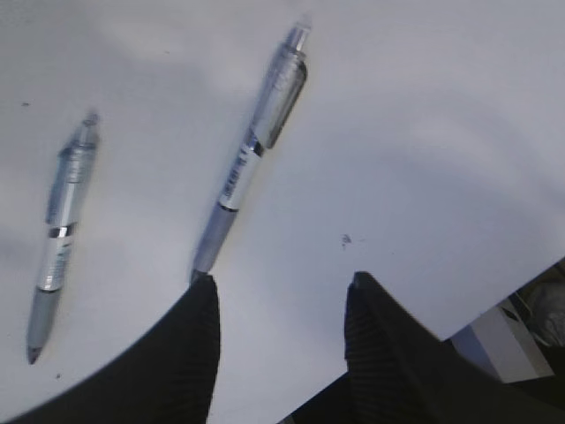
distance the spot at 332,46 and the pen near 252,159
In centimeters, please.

6.5 cm.

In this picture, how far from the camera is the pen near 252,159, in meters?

0.211 m.

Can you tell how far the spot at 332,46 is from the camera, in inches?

8.0 in.

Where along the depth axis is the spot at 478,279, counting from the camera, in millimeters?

252 mm.

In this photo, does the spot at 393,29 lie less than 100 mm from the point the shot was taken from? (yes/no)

No.

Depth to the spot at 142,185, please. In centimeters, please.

22.4 cm.

